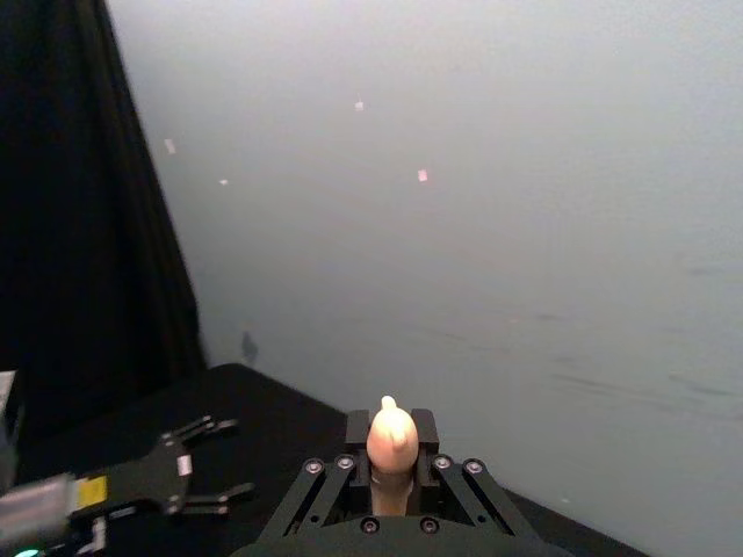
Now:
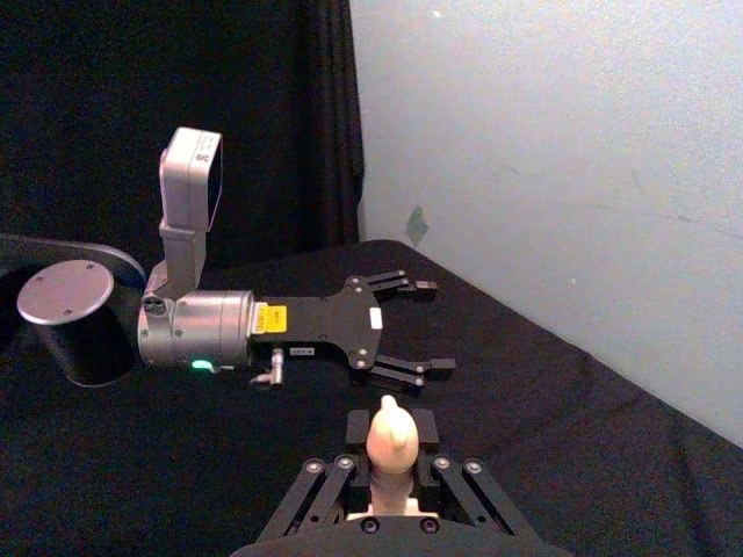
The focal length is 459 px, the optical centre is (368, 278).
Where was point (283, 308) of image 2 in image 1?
[102, 478]
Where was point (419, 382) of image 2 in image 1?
[223, 510]
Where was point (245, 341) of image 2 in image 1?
[66, 520]
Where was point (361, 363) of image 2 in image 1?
[173, 509]
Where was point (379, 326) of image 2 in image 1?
[187, 472]
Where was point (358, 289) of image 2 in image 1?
[169, 443]
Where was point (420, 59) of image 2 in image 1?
[220, 213]
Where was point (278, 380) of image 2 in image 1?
[100, 546]
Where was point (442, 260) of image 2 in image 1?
[275, 374]
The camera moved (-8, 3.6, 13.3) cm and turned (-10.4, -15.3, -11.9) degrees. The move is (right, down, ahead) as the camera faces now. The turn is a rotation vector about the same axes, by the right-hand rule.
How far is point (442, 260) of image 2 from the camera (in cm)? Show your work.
Match in image 1: (275, 374)
Lens distortion: small
Without the rotation = (275, 374) rotated by (10.4, 15.3, 11.9) degrees = (390, 281)
Disparity in x = 390 - 442 = -52 px
Pixels from centre = 390 - 368 = 22 px
Depth = (focal length × move right - pixels from centre × move ahead) / disparity = (459 × (-8) - 22 × 13.3) / (-52) = (-3672 - 292.6) / (-52) = -3964.6 / (-52) = 76.2 cm
